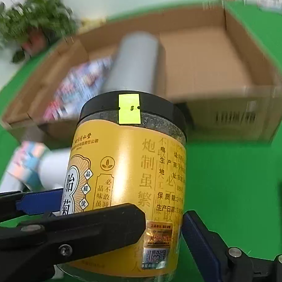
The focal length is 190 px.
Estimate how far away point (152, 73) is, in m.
0.23
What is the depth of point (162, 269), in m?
0.10
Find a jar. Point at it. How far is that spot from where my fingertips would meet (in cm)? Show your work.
Where the fingertips would meet: at (121, 212), depth ≈ 12.9 cm
Jar: at (134, 164), depth ≈ 10.4 cm
Ahead = object depth - fingertip depth = 10.4 - 12.9 = -2.5 cm
Right of the fingertips ≈ 0.7 cm
Down from the fingertips ≈ -3.5 cm
Straight-line distance = sqrt(ahead^2 + right^2 + down^2) = sqrt((-2.5)^2 + 0.7^2 + (-3.5)^2) = 4.4 cm
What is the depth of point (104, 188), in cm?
10.2
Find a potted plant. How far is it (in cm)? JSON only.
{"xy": [33, 19], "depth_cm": 63.6}
